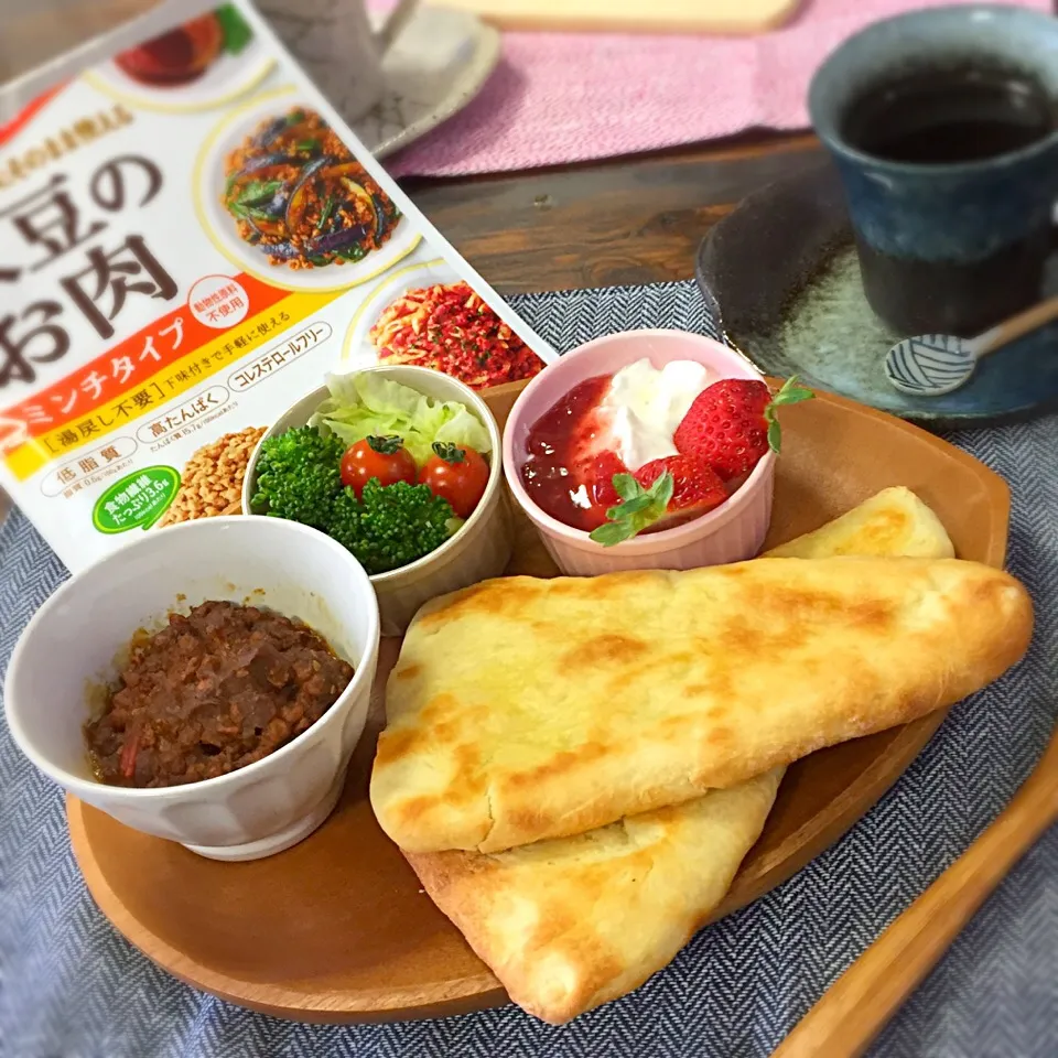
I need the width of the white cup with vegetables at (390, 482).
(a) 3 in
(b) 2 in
a
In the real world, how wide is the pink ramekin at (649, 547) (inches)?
3 in
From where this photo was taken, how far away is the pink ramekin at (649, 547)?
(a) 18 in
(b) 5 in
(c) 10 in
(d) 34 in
a
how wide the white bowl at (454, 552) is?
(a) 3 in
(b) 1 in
a
